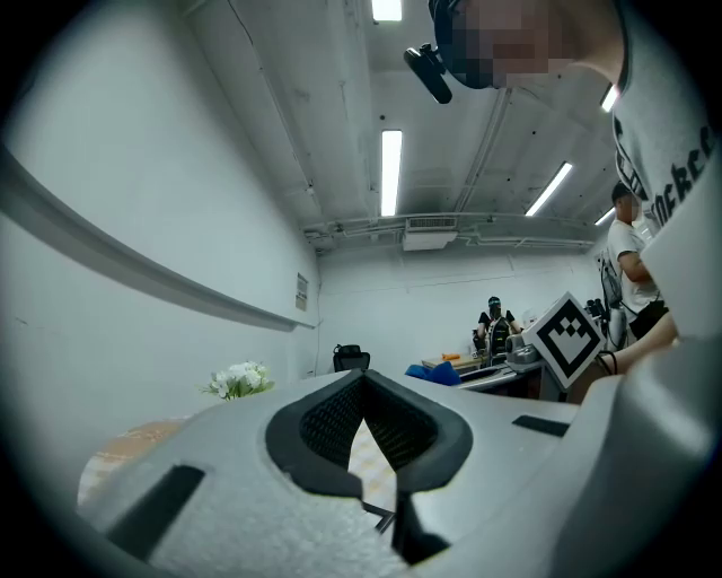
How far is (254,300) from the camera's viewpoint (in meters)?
1.487

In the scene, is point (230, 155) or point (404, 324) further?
point (404, 324)

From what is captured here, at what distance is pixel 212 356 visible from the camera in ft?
3.439

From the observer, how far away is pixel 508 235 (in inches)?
119.29

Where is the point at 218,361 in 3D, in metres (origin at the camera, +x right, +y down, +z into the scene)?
(-1.173, 0.622, 1.092)

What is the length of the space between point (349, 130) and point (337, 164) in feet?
1.564

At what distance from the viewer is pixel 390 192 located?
191.4 cm

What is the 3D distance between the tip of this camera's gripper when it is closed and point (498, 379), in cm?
13.3

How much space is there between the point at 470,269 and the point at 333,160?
319.3 cm

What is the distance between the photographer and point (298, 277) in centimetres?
252.5

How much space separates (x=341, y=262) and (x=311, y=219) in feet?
3.545

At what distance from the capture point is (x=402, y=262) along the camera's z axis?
333.7cm

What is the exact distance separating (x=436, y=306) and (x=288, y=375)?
271.7cm

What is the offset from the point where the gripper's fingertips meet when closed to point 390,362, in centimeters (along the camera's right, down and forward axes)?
(51.4, 127.0, 266.0)

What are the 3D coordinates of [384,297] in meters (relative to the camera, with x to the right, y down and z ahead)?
(0.438, 0.204, 3.150)

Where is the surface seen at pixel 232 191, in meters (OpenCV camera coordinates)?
(-1.145, -0.856, 1.195)

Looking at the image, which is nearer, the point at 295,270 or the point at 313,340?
the point at 295,270

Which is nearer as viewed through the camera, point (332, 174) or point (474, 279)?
point (332, 174)

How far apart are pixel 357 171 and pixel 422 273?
85.57 inches

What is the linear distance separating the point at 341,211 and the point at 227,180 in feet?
6.152

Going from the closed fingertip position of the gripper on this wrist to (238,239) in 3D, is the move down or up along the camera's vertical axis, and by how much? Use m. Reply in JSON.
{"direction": "up", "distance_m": 0.474}

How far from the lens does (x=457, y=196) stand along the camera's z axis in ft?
8.669

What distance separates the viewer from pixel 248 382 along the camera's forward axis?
12.75 inches

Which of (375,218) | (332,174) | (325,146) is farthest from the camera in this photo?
(375,218)

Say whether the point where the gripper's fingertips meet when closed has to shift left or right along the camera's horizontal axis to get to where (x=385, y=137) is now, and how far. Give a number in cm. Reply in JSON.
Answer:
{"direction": "right", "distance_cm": 22.0}

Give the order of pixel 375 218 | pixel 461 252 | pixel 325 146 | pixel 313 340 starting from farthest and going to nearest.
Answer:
pixel 461 252, pixel 313 340, pixel 375 218, pixel 325 146

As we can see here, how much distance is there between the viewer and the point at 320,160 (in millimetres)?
1883
